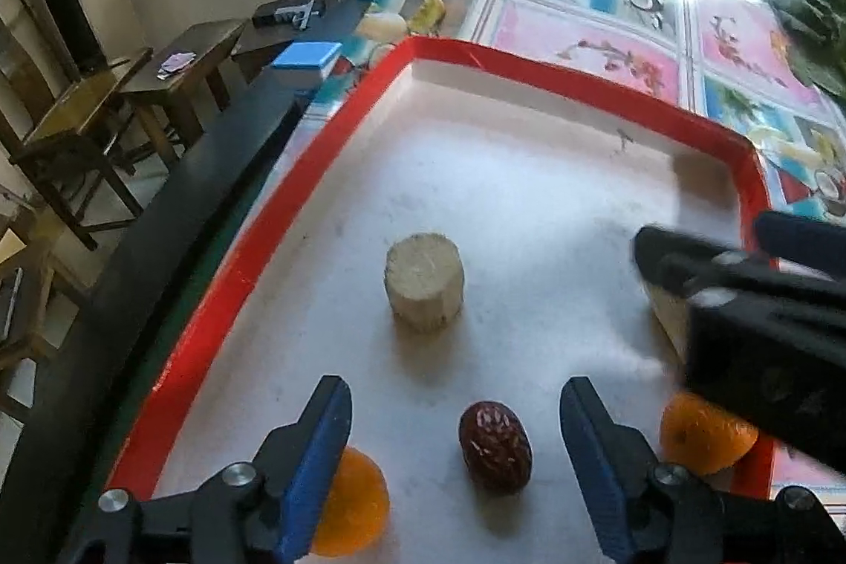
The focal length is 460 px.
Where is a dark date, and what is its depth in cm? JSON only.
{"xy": [495, 446], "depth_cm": 12.3}
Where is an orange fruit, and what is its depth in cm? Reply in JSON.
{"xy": [355, 513], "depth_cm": 10.5}
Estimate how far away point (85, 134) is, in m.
0.798
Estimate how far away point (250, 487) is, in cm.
7.1
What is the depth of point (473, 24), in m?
0.252
